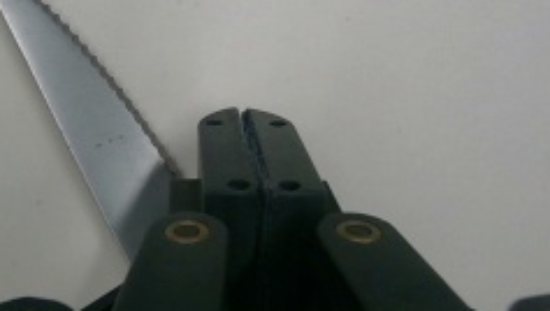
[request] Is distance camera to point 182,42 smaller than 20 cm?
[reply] yes
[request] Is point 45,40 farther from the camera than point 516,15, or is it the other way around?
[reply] point 516,15
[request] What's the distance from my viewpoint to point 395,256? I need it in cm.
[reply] ~6.7 cm
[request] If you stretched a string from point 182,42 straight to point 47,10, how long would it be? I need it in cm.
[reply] ~3.0 cm
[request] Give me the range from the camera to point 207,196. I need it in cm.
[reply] ~7.5 cm
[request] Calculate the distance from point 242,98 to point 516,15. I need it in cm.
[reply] ~7.2 cm
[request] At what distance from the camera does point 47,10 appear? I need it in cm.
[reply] ~10.3 cm
